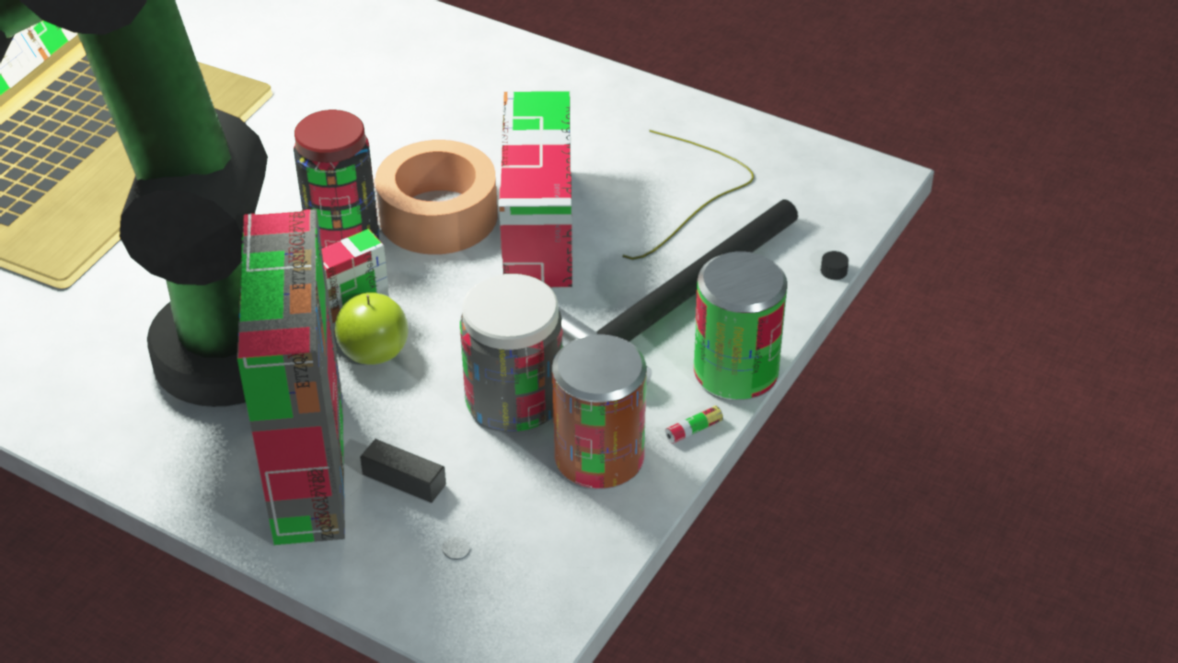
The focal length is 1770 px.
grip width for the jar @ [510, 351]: 0.08 m
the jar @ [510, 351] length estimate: 0.13 m
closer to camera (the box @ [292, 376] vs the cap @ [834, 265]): the box
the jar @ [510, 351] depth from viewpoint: 1.42 m
